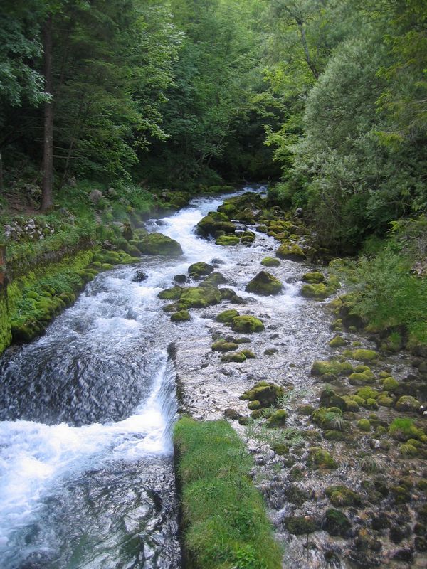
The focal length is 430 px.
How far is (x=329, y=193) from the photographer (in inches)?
659

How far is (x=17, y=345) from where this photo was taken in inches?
401

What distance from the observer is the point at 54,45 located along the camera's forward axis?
15406 mm

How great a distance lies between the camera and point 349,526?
17.2ft

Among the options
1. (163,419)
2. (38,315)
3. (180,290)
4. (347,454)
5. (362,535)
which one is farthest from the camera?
(180,290)

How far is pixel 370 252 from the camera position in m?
15.2

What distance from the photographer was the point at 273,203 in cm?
2702

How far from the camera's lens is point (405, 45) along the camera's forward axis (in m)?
8.75

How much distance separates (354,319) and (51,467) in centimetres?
806

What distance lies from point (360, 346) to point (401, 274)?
223 centimetres

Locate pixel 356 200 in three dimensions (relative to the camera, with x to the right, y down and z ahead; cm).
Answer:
(530, -313, 1608)

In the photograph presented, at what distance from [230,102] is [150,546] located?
29170 millimetres

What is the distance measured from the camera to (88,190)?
19.7m

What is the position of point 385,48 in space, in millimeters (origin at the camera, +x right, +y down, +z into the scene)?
(5098, -7019, 12852)

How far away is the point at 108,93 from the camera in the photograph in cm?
1574

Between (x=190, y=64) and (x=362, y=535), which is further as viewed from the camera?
(x=190, y=64)

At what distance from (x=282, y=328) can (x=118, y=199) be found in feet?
42.8

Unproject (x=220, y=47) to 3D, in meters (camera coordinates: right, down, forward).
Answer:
(0.52, -16.44, 30.02)

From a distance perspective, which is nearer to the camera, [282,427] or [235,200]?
[282,427]

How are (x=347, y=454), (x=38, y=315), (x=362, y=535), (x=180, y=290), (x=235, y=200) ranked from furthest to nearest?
1. (x=235, y=200)
2. (x=180, y=290)
3. (x=38, y=315)
4. (x=347, y=454)
5. (x=362, y=535)

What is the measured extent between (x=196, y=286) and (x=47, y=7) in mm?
9044

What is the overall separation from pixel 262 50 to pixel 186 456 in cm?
2414

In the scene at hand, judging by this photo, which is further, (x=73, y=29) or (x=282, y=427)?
(x=73, y=29)
